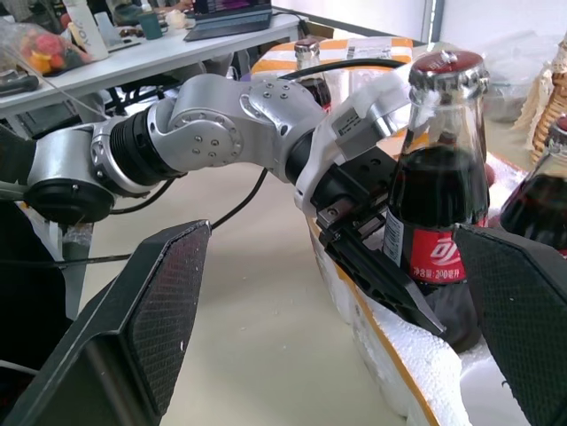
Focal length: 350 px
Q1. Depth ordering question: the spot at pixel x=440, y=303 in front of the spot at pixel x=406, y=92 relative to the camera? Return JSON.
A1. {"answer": false}

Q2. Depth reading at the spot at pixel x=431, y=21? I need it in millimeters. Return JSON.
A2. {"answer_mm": 1001}

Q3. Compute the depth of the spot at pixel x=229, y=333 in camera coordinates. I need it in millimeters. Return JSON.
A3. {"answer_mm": 320}

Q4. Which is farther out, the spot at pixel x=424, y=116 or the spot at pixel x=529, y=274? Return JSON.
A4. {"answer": "spot at pixel x=424, y=116"}

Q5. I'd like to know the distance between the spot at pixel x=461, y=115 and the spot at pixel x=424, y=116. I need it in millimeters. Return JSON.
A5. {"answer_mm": 14}

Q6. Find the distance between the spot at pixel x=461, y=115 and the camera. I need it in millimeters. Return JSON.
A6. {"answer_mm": 140}

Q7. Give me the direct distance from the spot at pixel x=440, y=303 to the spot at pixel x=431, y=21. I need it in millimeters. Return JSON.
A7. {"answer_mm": 1064}

